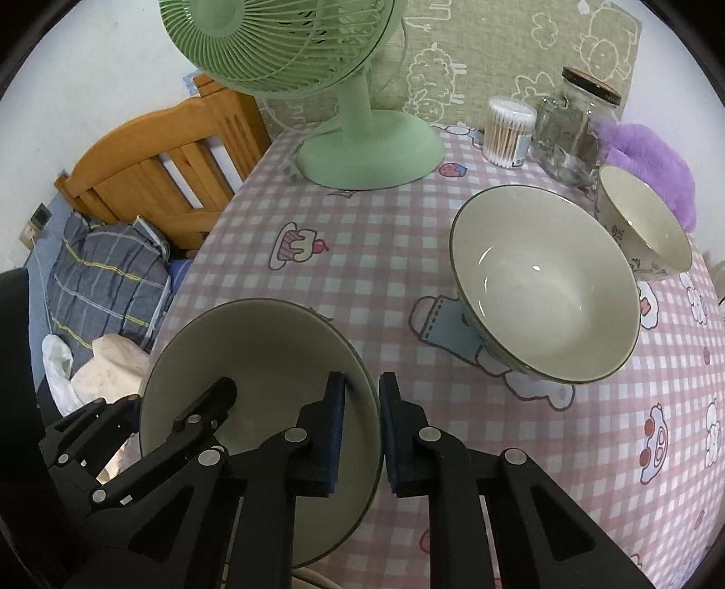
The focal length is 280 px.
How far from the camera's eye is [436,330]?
18.6 cm

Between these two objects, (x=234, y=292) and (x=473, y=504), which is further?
(x=234, y=292)

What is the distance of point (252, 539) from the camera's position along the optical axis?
4.1 cm

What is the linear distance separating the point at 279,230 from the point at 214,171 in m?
0.37

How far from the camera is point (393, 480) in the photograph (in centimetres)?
6.8

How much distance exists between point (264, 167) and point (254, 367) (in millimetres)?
274

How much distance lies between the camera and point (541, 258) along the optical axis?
163 millimetres

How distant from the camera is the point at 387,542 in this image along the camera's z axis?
0.414 ft

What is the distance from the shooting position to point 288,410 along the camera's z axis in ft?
0.48

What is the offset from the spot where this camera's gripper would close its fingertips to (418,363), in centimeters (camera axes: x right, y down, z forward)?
(3.7, -0.2, 4.8)

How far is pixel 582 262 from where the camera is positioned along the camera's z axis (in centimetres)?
14.2

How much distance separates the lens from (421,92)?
28.8 centimetres

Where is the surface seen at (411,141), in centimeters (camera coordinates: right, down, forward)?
(5.6, -18.5, 26.2)

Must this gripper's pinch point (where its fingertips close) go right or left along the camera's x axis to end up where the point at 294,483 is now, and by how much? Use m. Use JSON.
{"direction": "left", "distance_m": 0.019}

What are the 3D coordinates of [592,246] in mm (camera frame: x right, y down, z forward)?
(153, -42, 133)

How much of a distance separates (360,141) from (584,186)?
0.922ft

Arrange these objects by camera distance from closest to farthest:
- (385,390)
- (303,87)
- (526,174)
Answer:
(385,390), (303,87), (526,174)

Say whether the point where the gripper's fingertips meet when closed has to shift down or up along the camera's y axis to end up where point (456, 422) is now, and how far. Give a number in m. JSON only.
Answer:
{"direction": "down", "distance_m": 0.033}

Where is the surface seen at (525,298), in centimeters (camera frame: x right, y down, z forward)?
(11.7, -0.9, 17.3)

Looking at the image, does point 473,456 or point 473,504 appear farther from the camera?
point 473,456

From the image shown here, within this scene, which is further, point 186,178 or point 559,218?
point 186,178

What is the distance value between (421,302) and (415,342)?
31 millimetres

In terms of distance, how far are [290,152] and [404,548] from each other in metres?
0.42

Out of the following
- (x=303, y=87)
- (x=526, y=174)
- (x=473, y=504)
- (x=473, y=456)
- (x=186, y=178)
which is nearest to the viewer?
(x=473, y=504)

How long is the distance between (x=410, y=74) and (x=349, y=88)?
12.7 centimetres

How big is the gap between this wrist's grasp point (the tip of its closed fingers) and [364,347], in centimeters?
5.9

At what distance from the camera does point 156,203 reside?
1.835 ft
